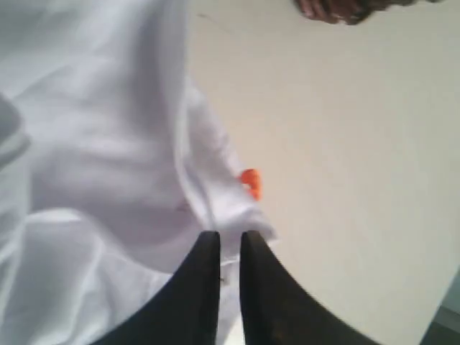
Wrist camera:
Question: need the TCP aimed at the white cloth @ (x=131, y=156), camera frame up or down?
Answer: Up.

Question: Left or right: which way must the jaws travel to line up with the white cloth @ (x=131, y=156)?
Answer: Left.

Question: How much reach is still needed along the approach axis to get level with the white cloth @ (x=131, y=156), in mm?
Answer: 71 millimetres.

